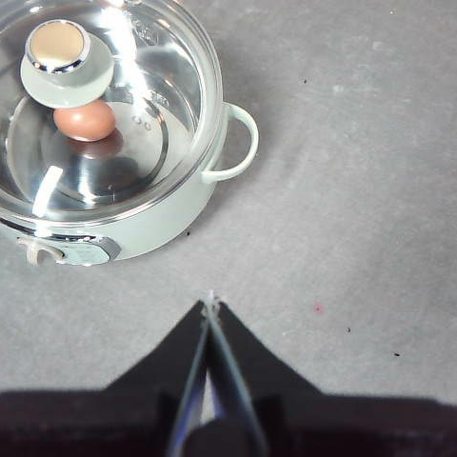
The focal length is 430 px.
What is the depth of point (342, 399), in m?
0.06
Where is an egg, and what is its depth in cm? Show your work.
Location: (85, 122)
Opposite edges: (59, 129), (114, 116)
Apparent span = sqrt((114 - 59)^2 + (129 - 116)^2) = 57 px
Actual span ≈ 5.3 cm
Depth = focal length * actual span / apparent span = 430 * 5.3 / 57 = 40.0 cm
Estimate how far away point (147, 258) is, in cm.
45.6
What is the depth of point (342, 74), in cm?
52.5
